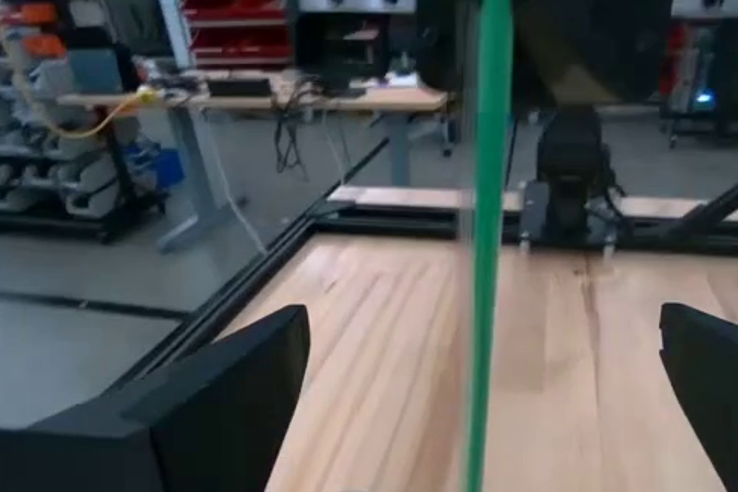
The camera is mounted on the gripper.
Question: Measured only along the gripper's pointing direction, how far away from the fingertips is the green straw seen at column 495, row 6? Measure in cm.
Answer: 0.7

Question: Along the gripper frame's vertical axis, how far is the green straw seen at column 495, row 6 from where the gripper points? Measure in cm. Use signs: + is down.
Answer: -6.6

